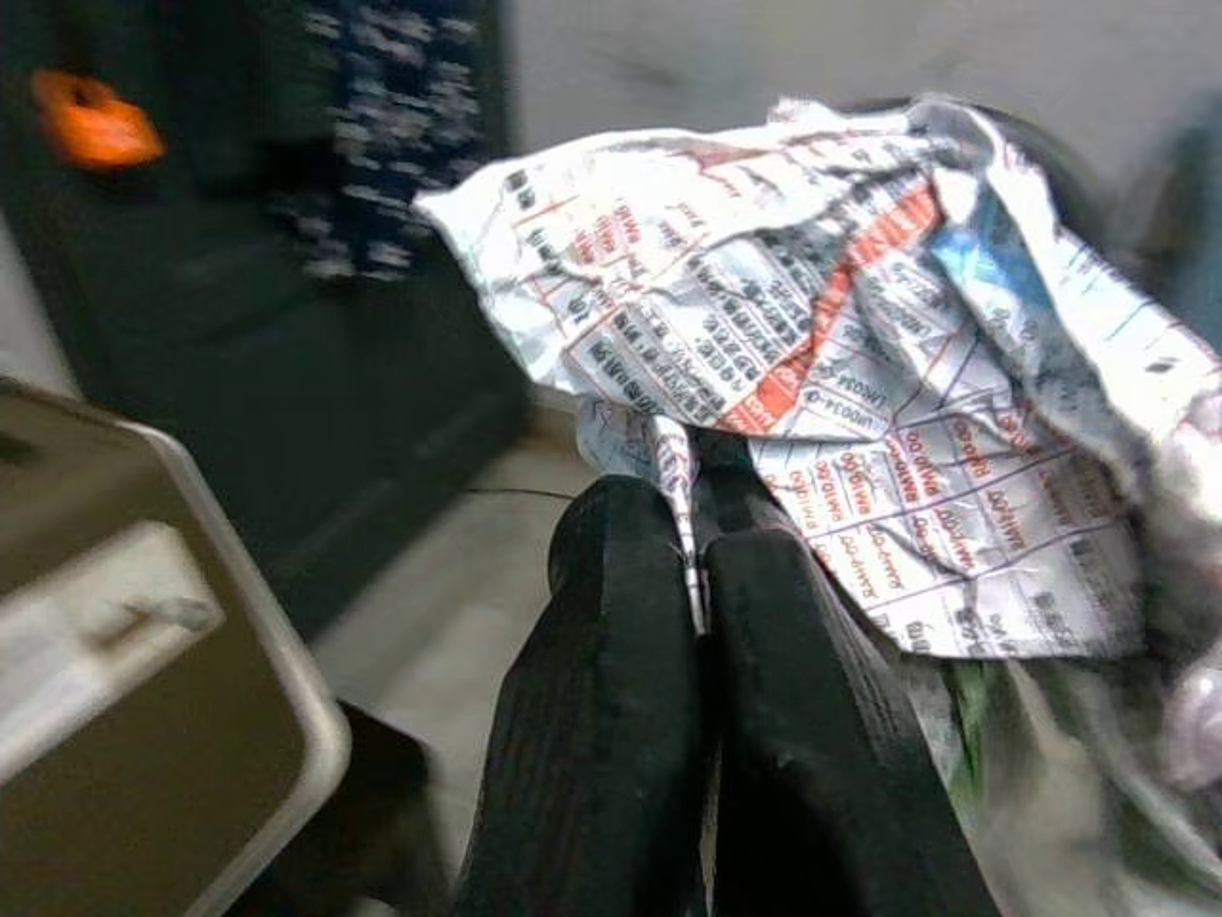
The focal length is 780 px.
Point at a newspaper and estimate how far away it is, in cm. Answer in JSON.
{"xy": [860, 295], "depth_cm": 10.2}
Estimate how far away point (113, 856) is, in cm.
31.9
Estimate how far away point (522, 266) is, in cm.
10.7
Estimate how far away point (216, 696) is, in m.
0.354
